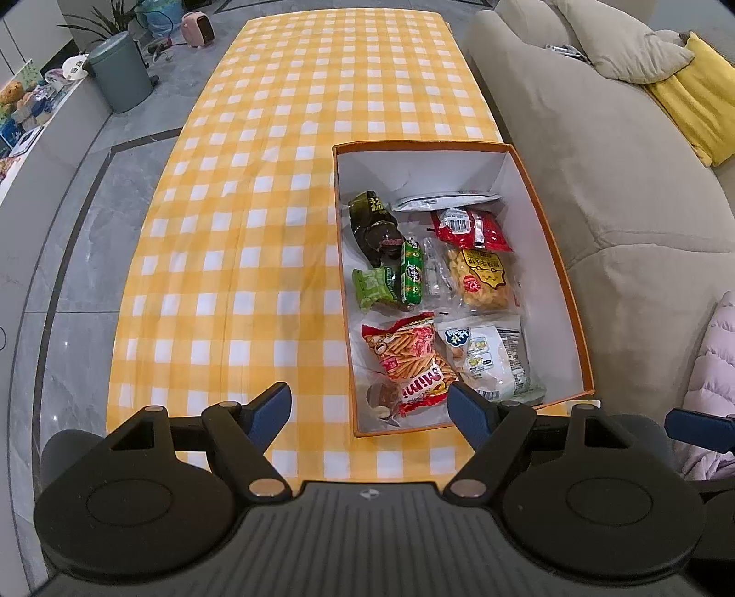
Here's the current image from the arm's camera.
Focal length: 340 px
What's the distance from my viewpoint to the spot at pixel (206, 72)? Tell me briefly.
Close to 123.7 cm.
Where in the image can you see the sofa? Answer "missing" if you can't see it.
(597, 183)
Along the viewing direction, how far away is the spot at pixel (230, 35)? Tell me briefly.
Roughly 140.5 cm from the viewpoint.
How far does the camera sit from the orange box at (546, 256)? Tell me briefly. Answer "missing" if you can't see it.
Looks like 31.2 cm.
